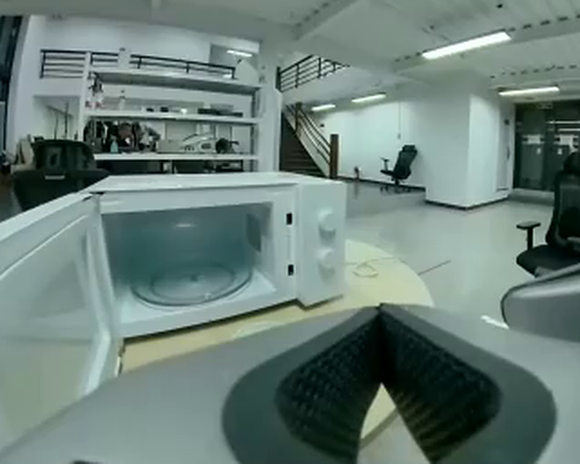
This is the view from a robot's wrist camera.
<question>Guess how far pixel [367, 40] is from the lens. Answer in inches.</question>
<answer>~134.1 inches.</answer>
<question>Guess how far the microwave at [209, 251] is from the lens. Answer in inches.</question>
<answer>~29.2 inches.</answer>
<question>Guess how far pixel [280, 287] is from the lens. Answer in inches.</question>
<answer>~22.7 inches.</answer>
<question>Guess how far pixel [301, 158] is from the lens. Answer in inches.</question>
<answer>~246.5 inches.</answer>
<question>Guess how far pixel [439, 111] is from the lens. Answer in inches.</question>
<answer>~169.0 inches.</answer>
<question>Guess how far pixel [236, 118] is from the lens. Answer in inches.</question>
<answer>~125.0 inches.</answer>
